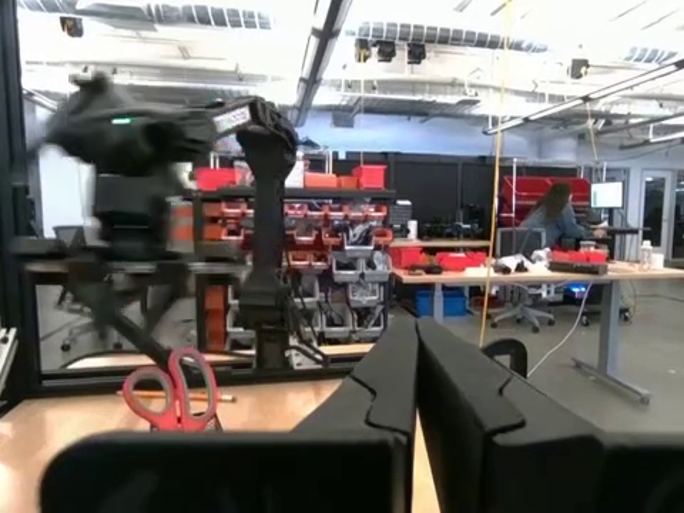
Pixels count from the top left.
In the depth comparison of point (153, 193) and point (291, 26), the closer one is point (153, 193).
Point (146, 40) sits 406 cm from the camera.
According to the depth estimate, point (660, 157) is 499 cm from the camera.
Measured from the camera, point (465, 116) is 498 cm away.
